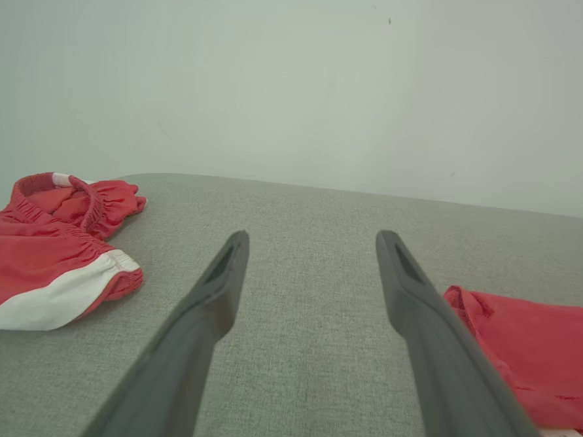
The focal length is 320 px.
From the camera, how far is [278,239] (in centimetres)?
32.4

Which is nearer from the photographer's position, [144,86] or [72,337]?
[72,337]

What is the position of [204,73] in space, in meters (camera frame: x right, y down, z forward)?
(-0.154, -0.260, 0.582)

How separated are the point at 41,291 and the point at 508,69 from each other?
69.3 centimetres

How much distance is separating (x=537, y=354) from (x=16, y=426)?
0.34m

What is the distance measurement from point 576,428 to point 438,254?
0.17 metres

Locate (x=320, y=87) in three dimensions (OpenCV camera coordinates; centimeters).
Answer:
(5.4, -23.3, 57.0)

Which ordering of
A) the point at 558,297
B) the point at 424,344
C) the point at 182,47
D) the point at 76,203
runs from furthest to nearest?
the point at 182,47
the point at 76,203
the point at 558,297
the point at 424,344

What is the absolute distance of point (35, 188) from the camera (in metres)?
0.32

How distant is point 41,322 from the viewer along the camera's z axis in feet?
0.68

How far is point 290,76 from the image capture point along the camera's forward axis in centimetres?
56.7

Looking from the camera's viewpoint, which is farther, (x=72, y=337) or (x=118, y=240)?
(x=118, y=240)

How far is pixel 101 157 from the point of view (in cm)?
67.3

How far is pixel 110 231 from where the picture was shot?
32.1 centimetres

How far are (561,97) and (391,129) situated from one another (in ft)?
0.99

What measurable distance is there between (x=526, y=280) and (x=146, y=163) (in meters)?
0.67

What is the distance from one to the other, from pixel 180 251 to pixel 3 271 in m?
0.13

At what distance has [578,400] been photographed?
0.18 meters

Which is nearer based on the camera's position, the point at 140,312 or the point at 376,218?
the point at 140,312

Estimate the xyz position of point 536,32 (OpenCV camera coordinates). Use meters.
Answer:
(0.404, -0.309, 0.493)

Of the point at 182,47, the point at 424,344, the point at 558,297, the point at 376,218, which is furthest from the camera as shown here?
the point at 182,47

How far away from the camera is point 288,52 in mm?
551

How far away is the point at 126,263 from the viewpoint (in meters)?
0.25
